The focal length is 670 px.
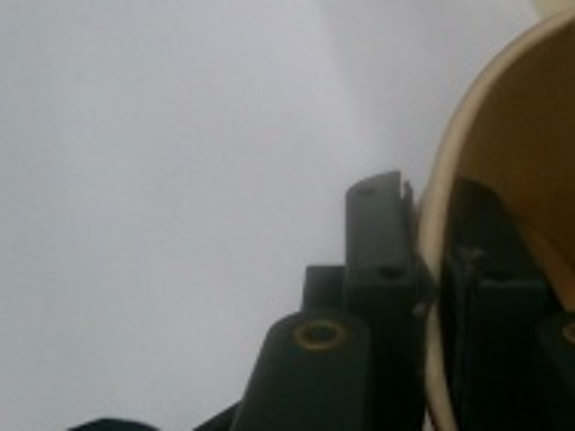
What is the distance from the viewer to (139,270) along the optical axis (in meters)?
0.228

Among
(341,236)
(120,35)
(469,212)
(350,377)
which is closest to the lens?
(350,377)

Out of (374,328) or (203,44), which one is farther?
(203,44)

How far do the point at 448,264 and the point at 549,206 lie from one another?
0.327 feet

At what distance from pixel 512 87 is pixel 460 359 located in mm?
57

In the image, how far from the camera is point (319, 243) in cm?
22.4

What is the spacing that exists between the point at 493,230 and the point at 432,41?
16.3cm

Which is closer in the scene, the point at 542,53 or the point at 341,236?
the point at 542,53

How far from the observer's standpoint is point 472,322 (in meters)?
0.075

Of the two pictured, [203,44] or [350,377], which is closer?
[350,377]

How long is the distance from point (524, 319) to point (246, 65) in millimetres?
183

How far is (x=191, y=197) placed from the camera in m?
0.231

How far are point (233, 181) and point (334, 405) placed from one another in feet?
0.570

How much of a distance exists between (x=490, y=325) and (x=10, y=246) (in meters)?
0.198

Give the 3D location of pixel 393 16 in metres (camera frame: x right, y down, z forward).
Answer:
(0.039, -0.073, 0.239)

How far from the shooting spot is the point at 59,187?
0.237m

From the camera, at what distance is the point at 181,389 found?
21.9 cm

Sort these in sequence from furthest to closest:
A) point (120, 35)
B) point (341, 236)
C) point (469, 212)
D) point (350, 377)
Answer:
point (120, 35)
point (341, 236)
point (469, 212)
point (350, 377)

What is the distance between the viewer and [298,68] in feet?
0.779

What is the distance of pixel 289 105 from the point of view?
0.235m

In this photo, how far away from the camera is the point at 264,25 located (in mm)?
242

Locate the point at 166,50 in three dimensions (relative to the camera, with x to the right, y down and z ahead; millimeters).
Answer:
(-43, -60, 243)

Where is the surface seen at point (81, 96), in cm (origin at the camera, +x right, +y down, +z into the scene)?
(-7.2, -4.2, 24.3)
